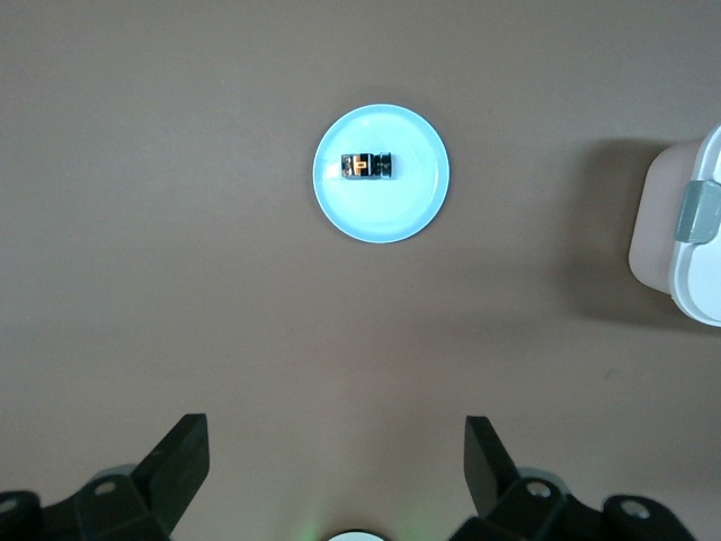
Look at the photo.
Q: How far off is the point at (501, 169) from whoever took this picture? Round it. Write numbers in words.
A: Twenty-four inches
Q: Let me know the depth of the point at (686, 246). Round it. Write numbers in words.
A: Eighteen inches
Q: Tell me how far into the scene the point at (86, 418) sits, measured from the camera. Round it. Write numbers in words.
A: Twenty-seven inches
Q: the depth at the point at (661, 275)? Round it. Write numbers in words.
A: Twenty-one inches
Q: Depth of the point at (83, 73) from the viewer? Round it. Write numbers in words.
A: Twenty-four inches
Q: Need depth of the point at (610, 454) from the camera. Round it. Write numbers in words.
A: Twenty-six inches
